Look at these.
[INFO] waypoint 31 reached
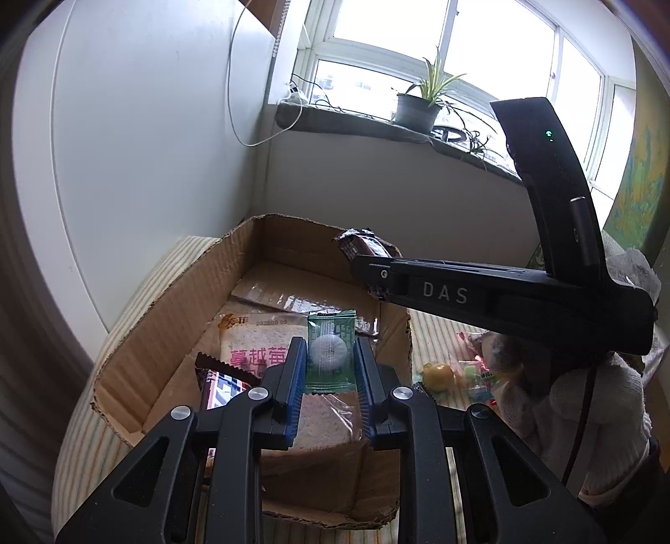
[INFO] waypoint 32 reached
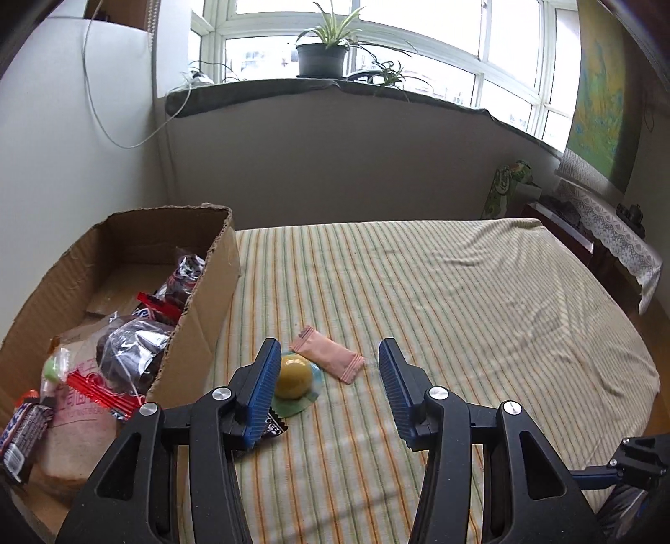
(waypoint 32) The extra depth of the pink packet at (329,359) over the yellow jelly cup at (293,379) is 3 centimeters.
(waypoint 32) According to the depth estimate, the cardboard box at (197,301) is 13 centimeters from the camera.
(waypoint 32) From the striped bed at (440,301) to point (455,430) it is 18 centimeters.
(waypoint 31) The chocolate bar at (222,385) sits 12 centimeters from the camera.
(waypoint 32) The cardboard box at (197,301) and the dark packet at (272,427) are 8 centimeters apart.
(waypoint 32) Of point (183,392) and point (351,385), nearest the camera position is point (183,392).
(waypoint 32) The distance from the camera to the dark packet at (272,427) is 13 centimeters.
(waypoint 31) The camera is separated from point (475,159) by 63 centimeters.
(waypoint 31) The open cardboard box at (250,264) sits 29 centimeters from the camera.
